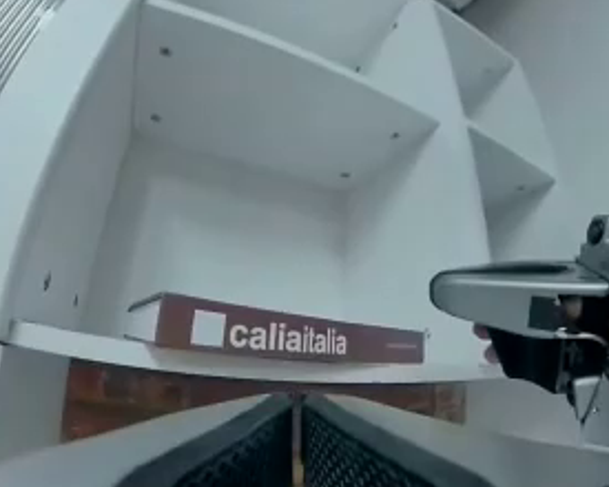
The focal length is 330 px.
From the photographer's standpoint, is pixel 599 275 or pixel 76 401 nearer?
pixel 599 275

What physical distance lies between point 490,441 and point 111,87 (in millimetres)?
365

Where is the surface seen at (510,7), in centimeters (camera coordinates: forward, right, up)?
(103.2, 82.0, 92.0)

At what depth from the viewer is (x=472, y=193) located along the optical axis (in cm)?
37.2

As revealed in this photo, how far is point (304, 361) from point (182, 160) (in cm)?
38.4

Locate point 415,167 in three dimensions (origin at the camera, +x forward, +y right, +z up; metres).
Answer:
(0.452, 0.156, 0.107)

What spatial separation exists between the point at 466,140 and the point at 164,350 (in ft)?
1.359

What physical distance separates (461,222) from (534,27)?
1135 mm

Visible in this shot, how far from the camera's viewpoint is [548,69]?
2.910 ft

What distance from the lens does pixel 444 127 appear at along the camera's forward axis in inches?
16.37

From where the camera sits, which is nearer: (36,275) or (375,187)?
(36,275)

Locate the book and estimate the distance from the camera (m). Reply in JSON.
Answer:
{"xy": [286, 330], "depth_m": 0.217}

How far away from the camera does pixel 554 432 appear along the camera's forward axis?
1.466 ft

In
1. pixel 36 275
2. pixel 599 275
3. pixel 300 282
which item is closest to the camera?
pixel 599 275

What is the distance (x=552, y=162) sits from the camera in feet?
1.740

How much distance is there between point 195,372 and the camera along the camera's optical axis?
0.678 ft

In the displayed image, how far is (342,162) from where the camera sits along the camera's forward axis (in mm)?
521

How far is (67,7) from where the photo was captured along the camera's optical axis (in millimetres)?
209
